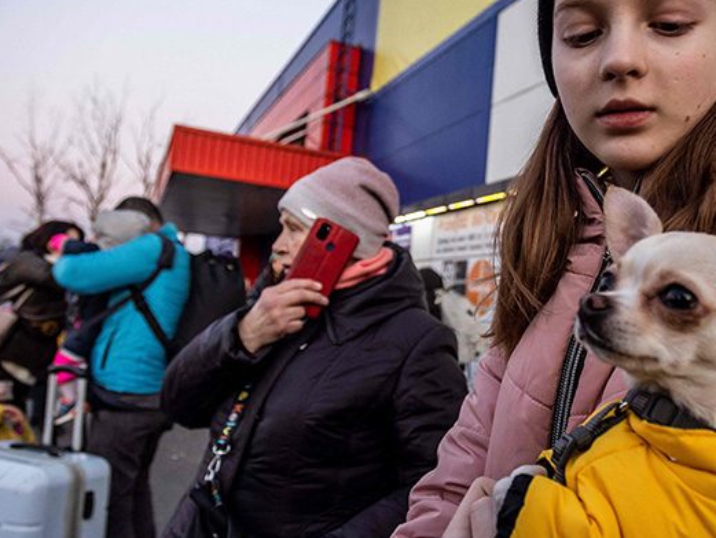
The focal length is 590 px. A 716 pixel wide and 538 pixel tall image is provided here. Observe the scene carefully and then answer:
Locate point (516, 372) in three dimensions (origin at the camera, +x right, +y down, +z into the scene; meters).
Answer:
(0.33, 0.22, 1.19)

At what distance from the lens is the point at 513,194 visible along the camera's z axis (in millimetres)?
1451

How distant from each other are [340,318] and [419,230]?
22.0ft

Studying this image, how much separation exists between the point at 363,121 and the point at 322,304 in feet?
35.2

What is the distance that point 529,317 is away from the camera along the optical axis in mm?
1267

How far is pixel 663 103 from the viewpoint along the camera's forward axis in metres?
1.05

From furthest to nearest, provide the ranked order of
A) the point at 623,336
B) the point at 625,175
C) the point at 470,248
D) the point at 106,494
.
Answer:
the point at 470,248
the point at 106,494
the point at 625,175
the point at 623,336

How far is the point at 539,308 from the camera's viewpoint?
4.09 feet

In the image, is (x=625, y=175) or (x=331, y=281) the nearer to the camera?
(x=625, y=175)

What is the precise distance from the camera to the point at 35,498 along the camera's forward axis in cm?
311

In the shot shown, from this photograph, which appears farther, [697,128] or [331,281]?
[331,281]

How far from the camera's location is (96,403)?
425cm

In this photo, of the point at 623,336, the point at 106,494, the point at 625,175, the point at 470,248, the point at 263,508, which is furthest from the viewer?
the point at 470,248

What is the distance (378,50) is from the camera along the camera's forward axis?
12.1m

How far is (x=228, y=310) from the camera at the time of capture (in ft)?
14.0

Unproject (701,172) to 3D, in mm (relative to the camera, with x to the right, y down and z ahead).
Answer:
(663, -186, 1054)

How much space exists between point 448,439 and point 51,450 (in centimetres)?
288

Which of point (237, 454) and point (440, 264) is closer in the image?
point (237, 454)

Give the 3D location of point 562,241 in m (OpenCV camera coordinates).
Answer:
(0.46, -0.06, 1.27)

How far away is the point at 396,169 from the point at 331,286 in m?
8.61

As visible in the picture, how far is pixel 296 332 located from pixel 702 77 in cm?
160

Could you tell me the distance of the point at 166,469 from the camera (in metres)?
7.67

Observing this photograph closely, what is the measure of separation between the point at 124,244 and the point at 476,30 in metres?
6.14
